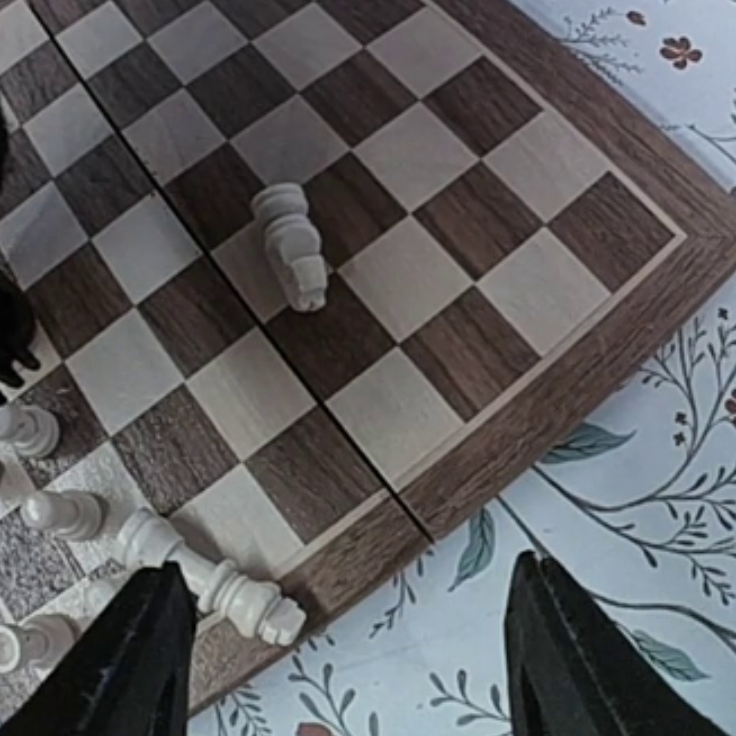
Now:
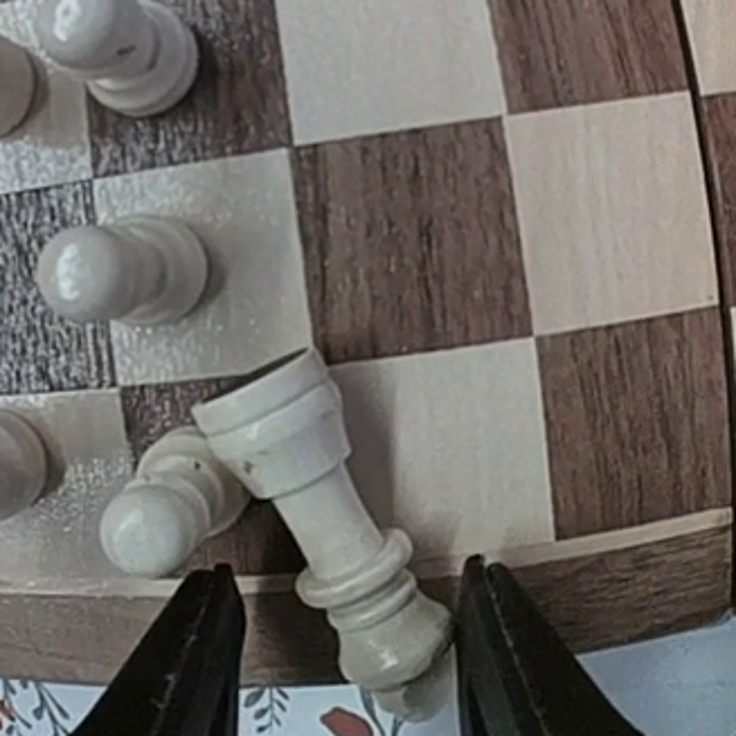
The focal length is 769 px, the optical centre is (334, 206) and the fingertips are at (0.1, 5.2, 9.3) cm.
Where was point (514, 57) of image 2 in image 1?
[177, 355]
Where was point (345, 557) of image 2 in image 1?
[202, 578]
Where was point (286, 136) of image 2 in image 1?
[105, 434]
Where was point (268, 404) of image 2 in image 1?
[132, 531]
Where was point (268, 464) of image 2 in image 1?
[146, 555]
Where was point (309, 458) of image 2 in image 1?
[160, 544]
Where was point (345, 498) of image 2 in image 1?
[188, 555]
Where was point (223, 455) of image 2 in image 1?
[130, 564]
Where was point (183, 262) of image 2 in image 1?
[85, 503]
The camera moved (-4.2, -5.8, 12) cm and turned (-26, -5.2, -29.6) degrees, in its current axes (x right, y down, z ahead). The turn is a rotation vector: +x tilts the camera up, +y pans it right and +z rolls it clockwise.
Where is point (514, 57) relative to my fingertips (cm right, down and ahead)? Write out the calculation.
Match in image 1: (177, 355)
Lens distortion: small
Corrected for the turn = (177, 355) rotated by (26, 5.2, 29.6) degrees = (279, -67)
Shift in x = 279 - 514 = -235 px
Pixels from centre = 279 - 334 = -55 px
Depth = (focal length * move right - pixels from centre * move ahead) / shift = (769 * (-4.2) - (-55) * 12) / (-235) = (-3229.8 - (-660)) / (-235) = -2569.8 / (-235) = 10.9 cm
Right of the camera = (x - centre x) * depth / focal length = (514 - 334) * 10.9 / 769 = 2.6 cm
Down from the camera = (y - centre y) * depth / focal length = (57 - 206) * 10.9 / 769 = -2.1 cm
Offset = (right, down, depth) - fingertips = (2.6, -2.1, 10.9) - (0.1, 5.2, 9.3) = (2.5, -7.3, 1.6) cm
Between the fingers? no
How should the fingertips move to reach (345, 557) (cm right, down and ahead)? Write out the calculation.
Match in image 1: (202, 578)
Lens distortion: significant, but it mostly cancels in the depth
Corrected for the turn = (202, 578) rotated by (26, 5.2, 29.6) degrees = (213, 132)
Shift in y = 132 - 557 = -425 px
Pixels from centre = 132 - 206 = -74 px
Depth = (focal length * move down - pixels from centre * move ahead) / shift = (769 * (-5.8) - (-74) * 12) / (-425) = (-4460.2 - (-888)) / (-425) = -3572.2 / (-425) = 8.4 cm
Right of the camera: about 0.1 cm
Down from the camera: about 4.1 cm
Offset = (right, down, depth) - fingertips = (0.1, 4.1, 8.4) - (0.1, 5.2, 9.3) = (0.0, -1.1, -0.9) cm
Between the fingers? maybe
